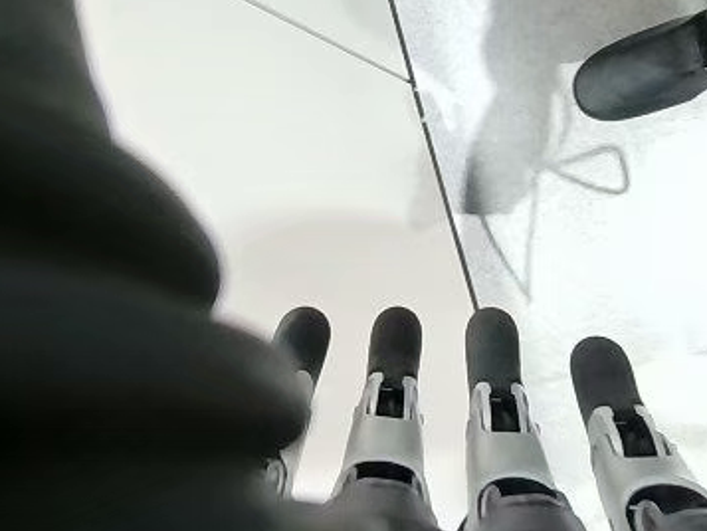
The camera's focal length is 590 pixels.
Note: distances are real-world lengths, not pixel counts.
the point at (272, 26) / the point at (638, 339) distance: 407 mm
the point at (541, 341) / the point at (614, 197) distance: 147 mm
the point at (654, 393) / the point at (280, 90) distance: 422 mm
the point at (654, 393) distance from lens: 515 mm
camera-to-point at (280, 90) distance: 319 mm
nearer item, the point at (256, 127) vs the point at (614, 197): The point at (256, 127)
